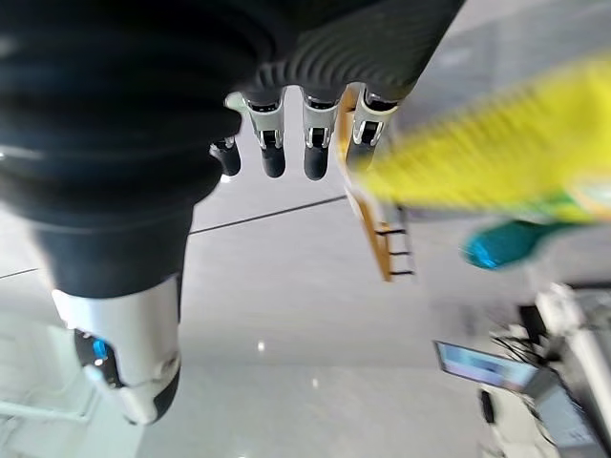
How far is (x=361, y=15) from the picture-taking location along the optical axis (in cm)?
6.5

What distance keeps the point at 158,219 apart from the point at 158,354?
0.170 feet

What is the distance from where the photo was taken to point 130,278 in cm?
6.8

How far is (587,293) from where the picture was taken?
595 mm

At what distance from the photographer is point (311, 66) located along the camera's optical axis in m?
0.082

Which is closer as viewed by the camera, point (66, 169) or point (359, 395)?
point (66, 169)

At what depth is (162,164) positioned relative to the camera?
5.6 centimetres

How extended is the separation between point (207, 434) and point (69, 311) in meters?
1.705

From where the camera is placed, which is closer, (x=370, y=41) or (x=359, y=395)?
(x=370, y=41)

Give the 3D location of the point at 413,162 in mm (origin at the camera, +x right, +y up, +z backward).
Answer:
(63, 42, -156)

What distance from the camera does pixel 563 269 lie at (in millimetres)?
557

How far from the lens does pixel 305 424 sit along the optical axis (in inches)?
52.89

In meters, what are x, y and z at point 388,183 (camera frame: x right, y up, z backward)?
(0.056, 0.034, -0.174)

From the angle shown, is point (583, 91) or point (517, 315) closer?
point (583, 91)

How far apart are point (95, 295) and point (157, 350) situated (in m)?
0.031

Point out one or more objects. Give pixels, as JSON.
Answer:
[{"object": "yellow tube", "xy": [495, 153]}]

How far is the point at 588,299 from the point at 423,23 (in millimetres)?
788

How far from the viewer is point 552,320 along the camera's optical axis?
631 mm
